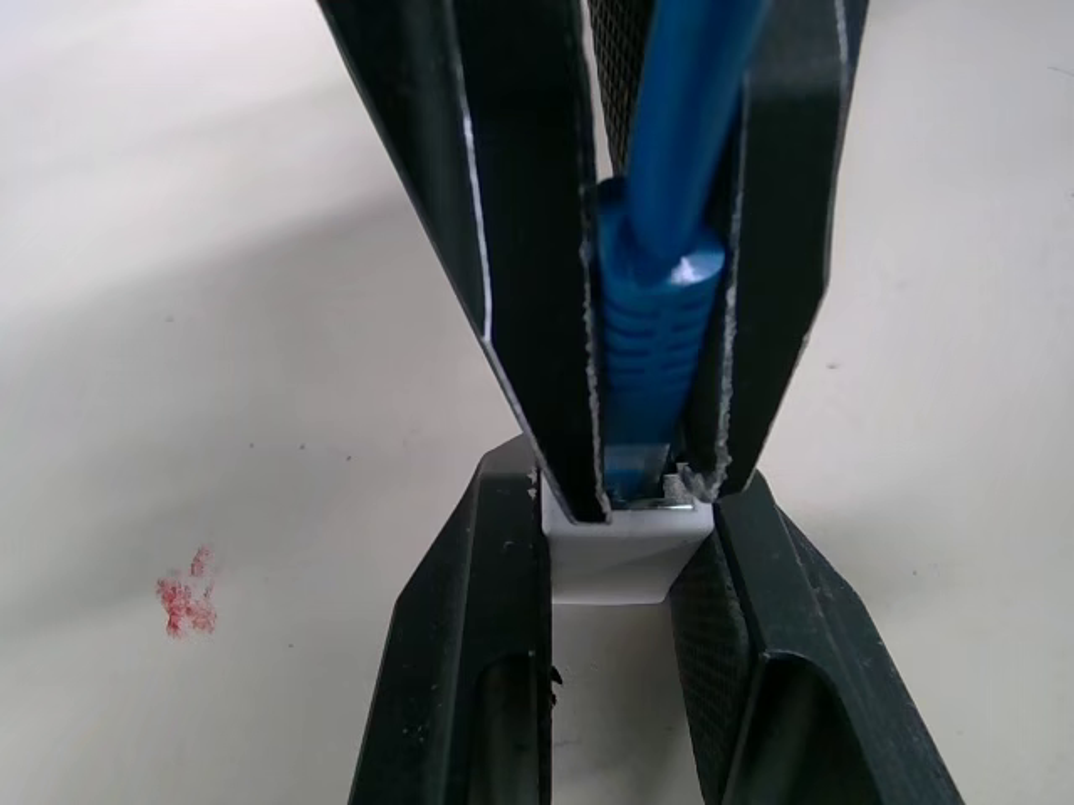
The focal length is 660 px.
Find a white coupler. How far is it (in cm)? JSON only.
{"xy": [608, 550], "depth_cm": 7.2}
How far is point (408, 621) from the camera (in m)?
0.06
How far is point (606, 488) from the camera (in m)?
0.07
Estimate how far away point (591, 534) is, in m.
0.07
